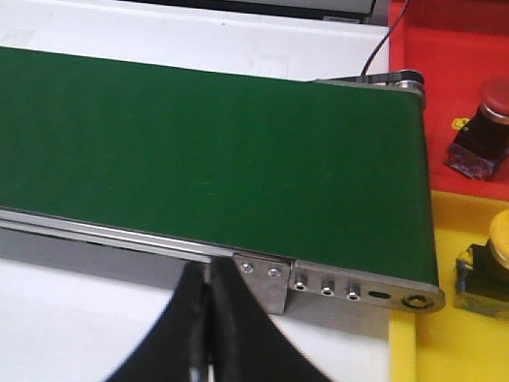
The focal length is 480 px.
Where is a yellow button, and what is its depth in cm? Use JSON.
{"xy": [504, 224], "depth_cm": 26.4}
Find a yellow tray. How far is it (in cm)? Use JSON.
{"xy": [455, 357], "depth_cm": 29.4}
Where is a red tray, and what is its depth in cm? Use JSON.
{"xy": [459, 38], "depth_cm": 48.6}
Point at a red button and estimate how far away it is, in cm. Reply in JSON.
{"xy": [500, 91], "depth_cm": 32.8}
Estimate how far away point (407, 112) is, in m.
0.331
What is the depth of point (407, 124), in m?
0.324
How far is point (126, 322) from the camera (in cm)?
31.9
